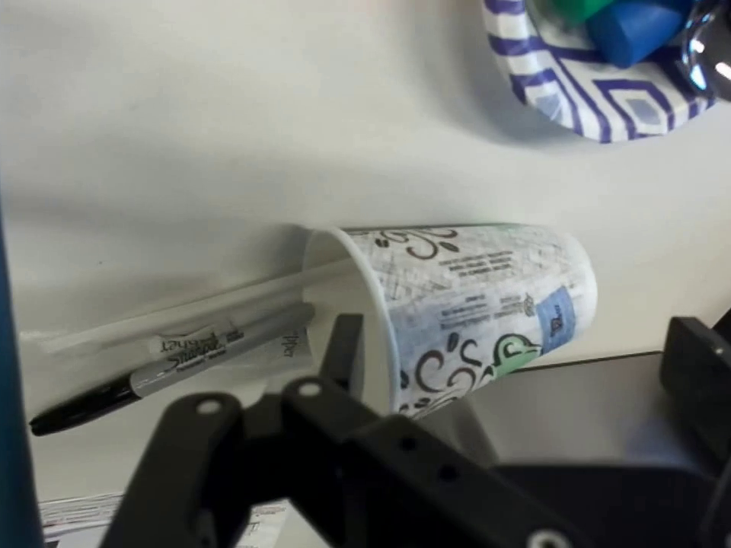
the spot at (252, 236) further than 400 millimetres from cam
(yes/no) no
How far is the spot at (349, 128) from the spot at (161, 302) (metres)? roughly 0.110 metres
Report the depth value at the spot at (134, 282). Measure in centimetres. roughly 23.6 centimetres
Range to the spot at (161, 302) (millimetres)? roughly 247 millimetres
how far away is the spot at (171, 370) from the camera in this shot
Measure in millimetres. roughly 258 millimetres
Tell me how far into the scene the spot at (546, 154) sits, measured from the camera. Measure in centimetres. roughly 25.5 centimetres
